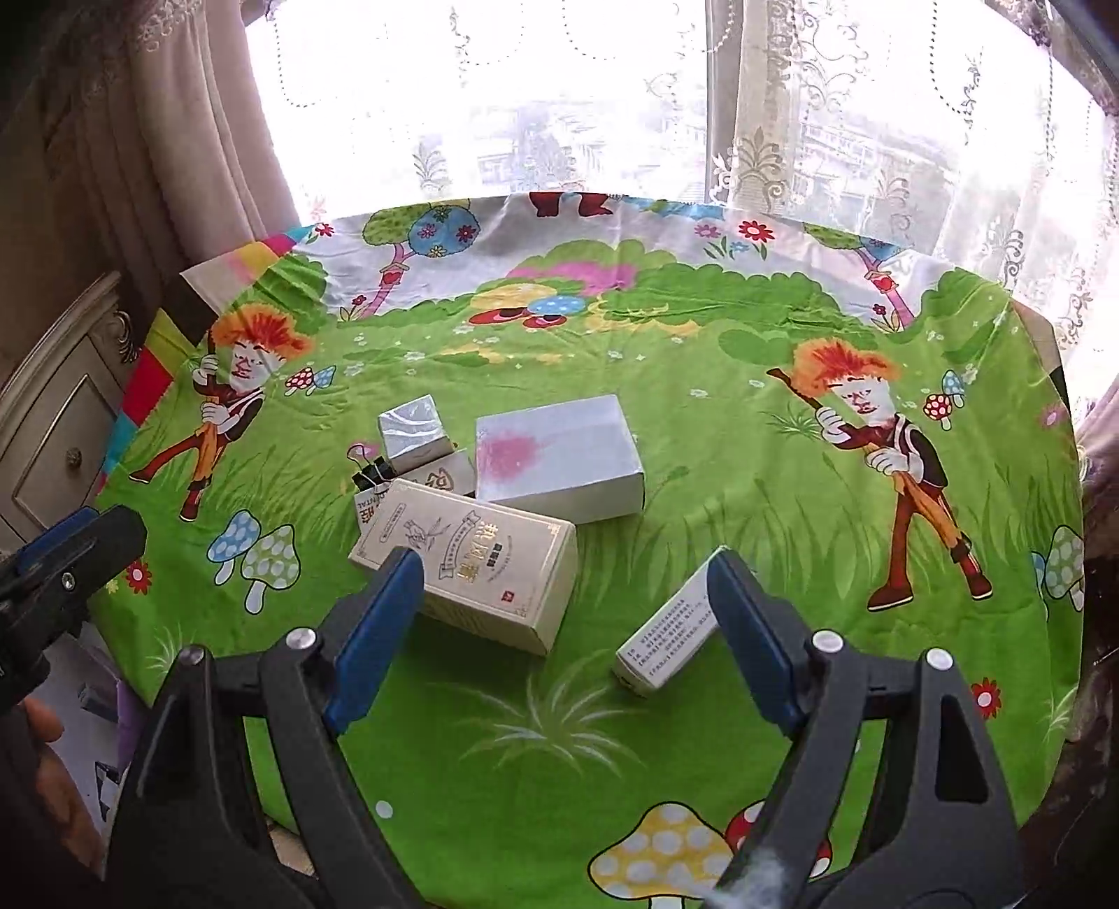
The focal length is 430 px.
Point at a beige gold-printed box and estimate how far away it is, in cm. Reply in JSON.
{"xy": [466, 563], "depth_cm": 17.4}
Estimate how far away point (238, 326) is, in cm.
36.9
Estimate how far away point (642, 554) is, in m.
0.23
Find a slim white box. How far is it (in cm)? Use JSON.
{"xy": [668, 640], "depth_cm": 16.1}
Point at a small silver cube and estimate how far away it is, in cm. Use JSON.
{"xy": [417, 434], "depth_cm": 25.4}
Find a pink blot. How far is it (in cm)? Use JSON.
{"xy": [508, 457], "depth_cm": 23.5}
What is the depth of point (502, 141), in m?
0.47
